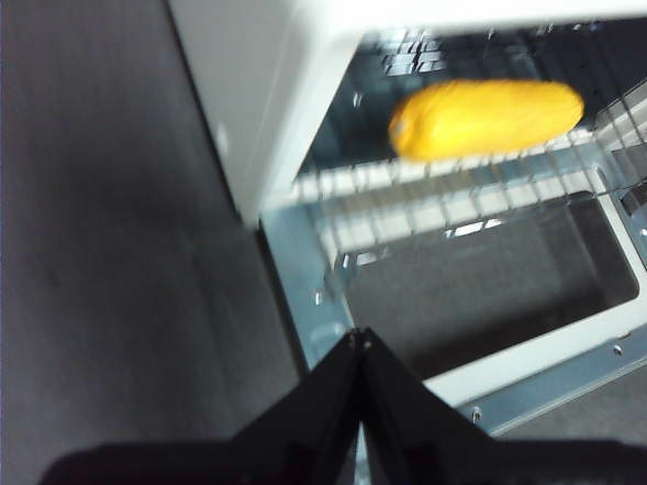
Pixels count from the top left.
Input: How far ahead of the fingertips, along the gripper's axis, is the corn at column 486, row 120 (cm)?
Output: 16.8cm
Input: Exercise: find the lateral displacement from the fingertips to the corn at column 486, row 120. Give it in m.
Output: right: 0.066m
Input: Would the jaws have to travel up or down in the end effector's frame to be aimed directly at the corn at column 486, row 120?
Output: up
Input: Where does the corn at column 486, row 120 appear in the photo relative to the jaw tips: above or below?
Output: above
